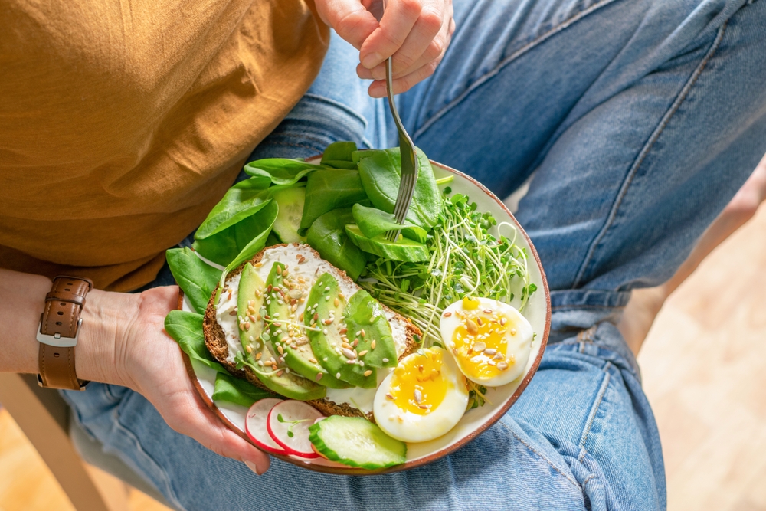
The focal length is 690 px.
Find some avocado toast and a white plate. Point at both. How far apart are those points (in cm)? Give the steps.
Avocado toast: pixel (306, 331), depth ≈ 41.0 cm
White plate: pixel (473, 416), depth ≈ 40.9 cm
Gap in the image plane ≈ 11.2 cm
Depth gap = 41.0 - 40.9 = 0.1 cm
Distance = √(gap in the image plane² + depth gap²) = √(11.2² + 0.1²) = 11.2 cm
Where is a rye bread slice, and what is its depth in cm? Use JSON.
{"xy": [248, 374], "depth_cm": 41.1}
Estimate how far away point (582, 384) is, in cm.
48.4
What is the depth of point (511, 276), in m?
0.444
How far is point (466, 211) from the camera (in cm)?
45.6
